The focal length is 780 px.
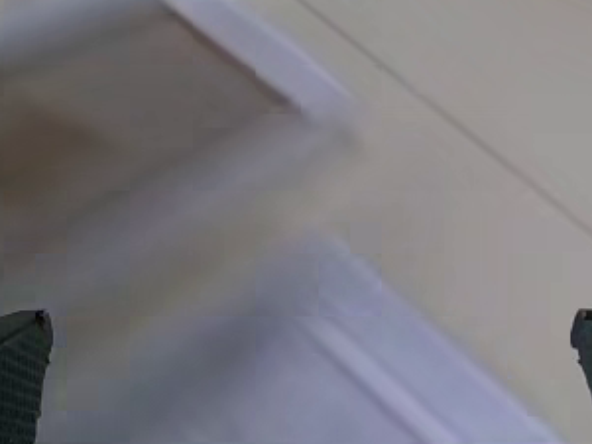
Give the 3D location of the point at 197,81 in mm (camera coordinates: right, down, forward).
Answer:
(-37, -52, 291)

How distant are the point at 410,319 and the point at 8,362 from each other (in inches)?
6.70

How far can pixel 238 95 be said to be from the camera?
29.2 centimetres

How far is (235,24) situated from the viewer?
0.321 m

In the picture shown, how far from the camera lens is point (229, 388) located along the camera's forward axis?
0.683ft

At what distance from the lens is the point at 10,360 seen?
0.085m

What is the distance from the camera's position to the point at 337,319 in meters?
0.232

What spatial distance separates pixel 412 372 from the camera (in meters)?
0.228

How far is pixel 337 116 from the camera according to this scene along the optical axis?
30.3cm

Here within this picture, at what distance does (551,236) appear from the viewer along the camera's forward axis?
29.6 centimetres

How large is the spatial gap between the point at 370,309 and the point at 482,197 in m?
0.083

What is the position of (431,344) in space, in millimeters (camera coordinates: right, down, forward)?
(41, 38, 237)

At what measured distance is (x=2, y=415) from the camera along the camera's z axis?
3.19 inches

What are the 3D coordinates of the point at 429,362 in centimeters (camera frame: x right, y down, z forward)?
(4.0, 4.2, 23.3)
